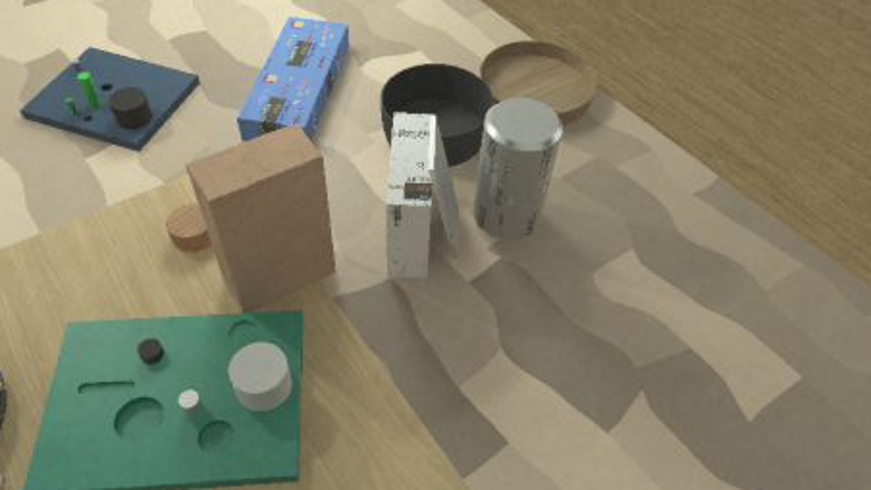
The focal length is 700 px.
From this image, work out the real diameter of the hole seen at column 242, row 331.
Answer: 2.3 cm
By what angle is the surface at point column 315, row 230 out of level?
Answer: 90°
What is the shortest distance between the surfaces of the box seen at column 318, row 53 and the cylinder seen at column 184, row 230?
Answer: 11.2 cm
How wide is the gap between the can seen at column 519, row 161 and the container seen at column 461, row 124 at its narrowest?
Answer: 4.6 cm
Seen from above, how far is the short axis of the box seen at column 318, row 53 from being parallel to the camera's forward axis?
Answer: 81°
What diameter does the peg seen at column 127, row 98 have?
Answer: 3.7 cm
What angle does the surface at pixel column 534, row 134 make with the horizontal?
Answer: 2°
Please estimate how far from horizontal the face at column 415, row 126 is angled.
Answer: 0°
